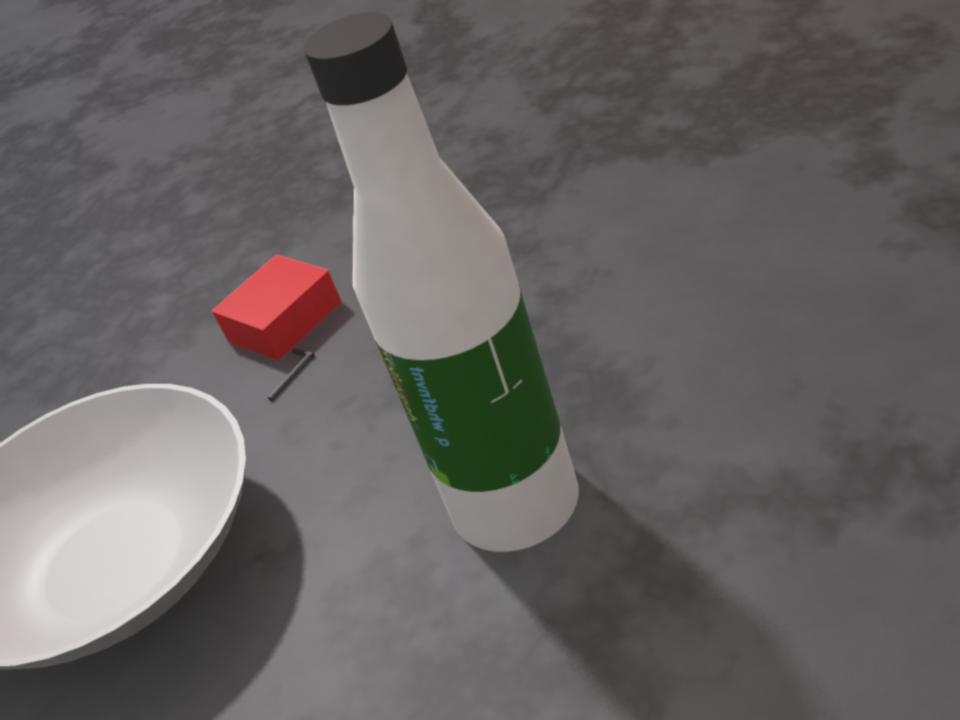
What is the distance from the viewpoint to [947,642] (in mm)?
402

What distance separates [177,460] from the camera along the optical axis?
0.567 meters

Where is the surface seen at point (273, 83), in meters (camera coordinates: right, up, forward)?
(-0.168, 0.226, 0.909)

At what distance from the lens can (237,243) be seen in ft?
2.415

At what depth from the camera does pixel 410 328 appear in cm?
40.3

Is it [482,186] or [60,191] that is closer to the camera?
[482,186]

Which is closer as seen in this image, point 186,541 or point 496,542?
point 496,542

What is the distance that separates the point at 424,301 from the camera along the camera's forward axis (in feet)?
1.296

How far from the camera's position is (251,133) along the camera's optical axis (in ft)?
2.793

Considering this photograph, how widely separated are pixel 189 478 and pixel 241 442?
0.057 metres

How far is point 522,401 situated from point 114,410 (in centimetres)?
25.0

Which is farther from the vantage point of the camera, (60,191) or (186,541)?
(60,191)

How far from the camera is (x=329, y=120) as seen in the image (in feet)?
2.736

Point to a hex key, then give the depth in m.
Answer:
[293, 372], 0.613 m

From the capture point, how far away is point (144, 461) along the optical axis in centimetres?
57.5

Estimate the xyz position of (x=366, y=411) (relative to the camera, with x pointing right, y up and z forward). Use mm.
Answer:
(-59, -27, 578)

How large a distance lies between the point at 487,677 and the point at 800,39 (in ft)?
1.649

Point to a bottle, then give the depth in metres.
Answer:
(443, 301), 0.395 metres

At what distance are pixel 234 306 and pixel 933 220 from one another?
382 mm
